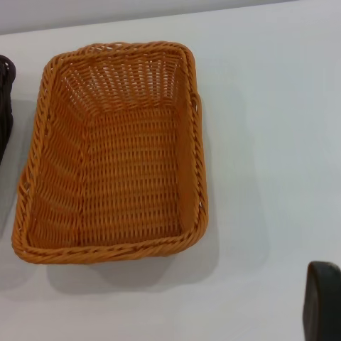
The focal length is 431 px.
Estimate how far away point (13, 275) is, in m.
0.49
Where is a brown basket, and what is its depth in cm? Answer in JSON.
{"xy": [117, 163], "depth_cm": 56.4}
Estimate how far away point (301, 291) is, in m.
0.46
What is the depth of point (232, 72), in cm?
64.8
